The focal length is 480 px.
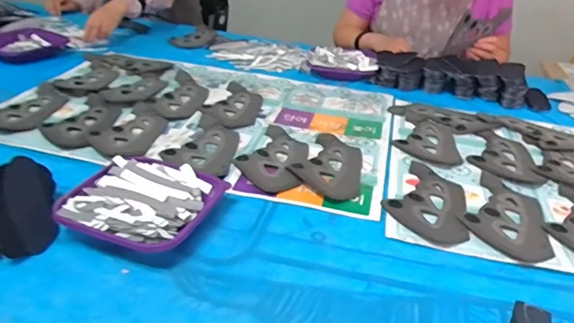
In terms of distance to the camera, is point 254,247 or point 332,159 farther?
point 332,159

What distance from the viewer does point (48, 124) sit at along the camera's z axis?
33.19 inches

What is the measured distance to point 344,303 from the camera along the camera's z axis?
558 mm

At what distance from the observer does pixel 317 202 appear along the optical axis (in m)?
0.732

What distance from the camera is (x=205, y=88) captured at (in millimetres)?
1058

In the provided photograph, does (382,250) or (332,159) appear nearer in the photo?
(382,250)

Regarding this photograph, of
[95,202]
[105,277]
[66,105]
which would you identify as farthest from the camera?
[66,105]

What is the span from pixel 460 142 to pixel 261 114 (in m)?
0.397

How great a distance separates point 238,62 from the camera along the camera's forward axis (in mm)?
1265

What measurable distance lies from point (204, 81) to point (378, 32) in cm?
64.5

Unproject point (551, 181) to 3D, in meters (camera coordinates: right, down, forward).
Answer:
(0.453, 0.034, 0.838)

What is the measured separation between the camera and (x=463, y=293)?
1.926 feet

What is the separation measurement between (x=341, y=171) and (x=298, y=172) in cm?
7.5

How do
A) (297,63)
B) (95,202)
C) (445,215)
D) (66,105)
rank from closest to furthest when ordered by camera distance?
(95,202)
(445,215)
(66,105)
(297,63)

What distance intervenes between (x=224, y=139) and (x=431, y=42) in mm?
882

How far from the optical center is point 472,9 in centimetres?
149.3

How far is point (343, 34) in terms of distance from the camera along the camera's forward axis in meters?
1.602

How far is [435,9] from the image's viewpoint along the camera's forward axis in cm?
148.3

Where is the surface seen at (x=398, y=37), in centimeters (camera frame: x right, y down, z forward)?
(33.6, -37.2, 146.2)

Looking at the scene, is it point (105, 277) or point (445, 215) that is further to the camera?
point (445, 215)

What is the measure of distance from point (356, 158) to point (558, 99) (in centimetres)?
65.6

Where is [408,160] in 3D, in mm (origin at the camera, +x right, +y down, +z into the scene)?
(216, -2, 867)

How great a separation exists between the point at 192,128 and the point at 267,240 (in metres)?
0.335
